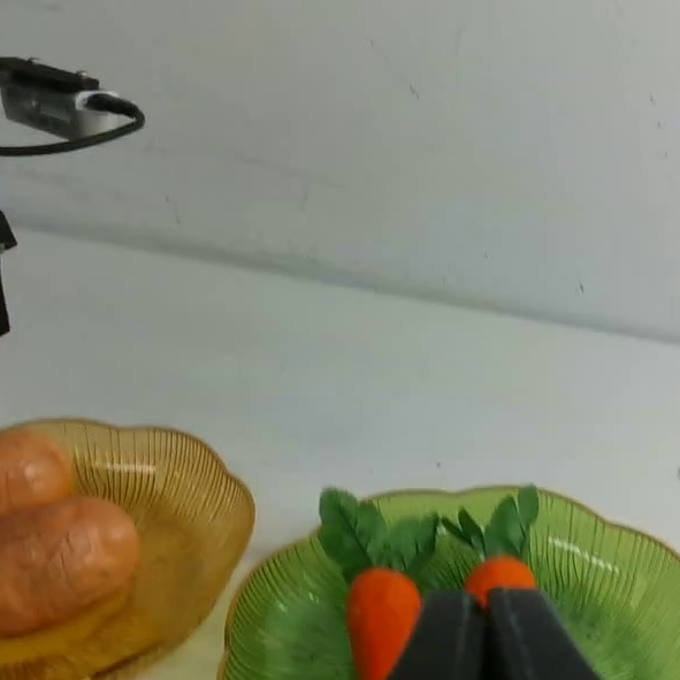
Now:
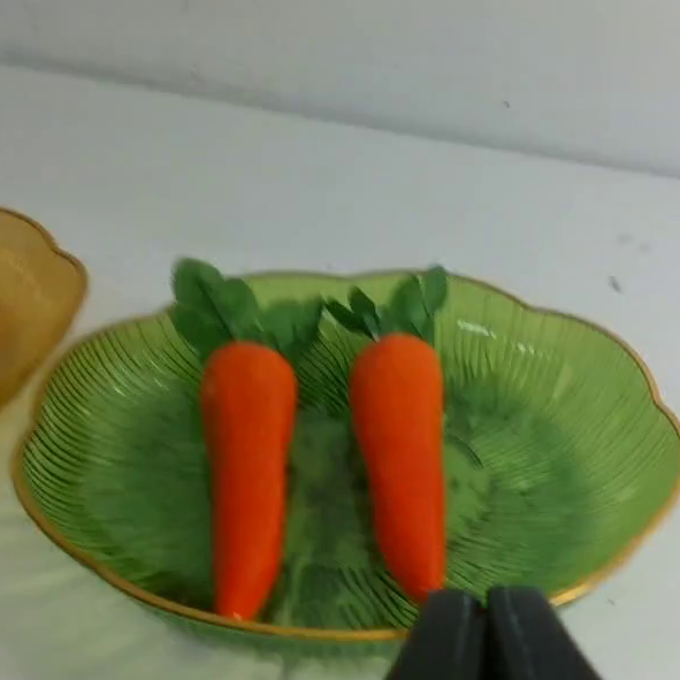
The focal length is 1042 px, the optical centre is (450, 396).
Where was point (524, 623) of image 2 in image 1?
on the gripper
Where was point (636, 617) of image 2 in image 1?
out of view
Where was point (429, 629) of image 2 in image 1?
on the gripper
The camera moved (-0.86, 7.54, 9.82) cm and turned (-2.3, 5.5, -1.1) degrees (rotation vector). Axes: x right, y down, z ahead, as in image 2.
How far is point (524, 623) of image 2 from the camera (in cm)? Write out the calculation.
Match in image 1: it moves with the camera, so can't triangulate
Depth ≈ 10.5 cm
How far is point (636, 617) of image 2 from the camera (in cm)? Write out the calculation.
Match in image 1: out of view, so can't triangulate
Depth ≈ 31.3 cm
